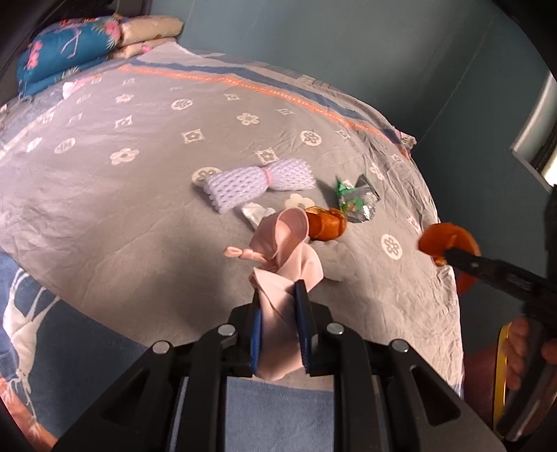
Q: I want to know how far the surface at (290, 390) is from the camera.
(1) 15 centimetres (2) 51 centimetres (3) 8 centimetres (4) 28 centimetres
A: (1)
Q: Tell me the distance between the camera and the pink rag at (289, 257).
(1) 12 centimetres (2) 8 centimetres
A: (1)
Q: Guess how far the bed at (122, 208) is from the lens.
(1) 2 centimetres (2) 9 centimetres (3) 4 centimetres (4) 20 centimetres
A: (4)
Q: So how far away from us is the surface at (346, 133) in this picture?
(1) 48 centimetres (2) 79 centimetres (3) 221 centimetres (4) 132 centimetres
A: (1)
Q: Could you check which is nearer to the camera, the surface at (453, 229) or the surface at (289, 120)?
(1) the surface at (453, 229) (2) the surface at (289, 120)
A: (1)
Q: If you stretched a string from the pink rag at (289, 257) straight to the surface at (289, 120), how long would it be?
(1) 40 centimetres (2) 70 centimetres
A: (1)
